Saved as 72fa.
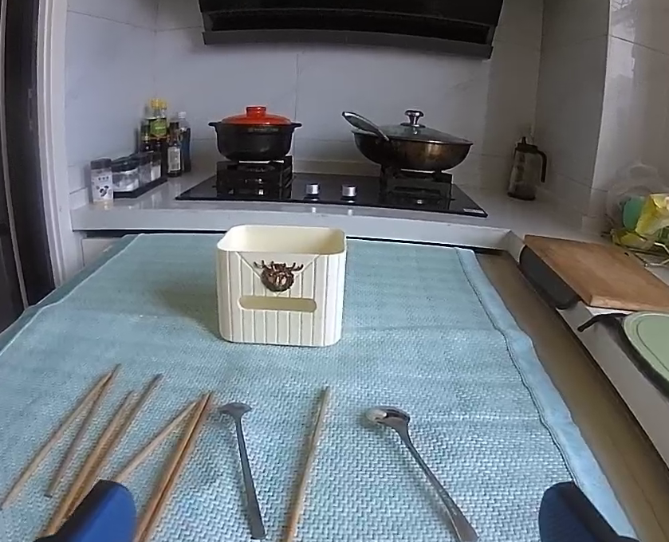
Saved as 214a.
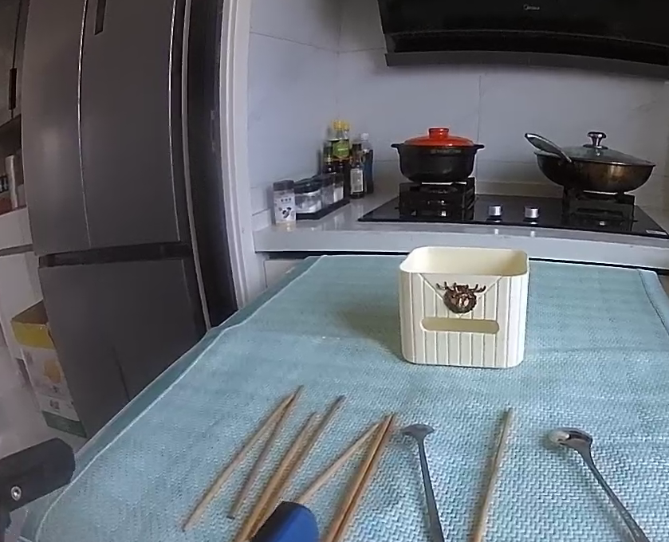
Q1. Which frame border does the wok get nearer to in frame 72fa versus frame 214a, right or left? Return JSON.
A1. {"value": "left"}

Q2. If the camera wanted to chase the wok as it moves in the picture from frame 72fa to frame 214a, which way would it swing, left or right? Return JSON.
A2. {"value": "right"}

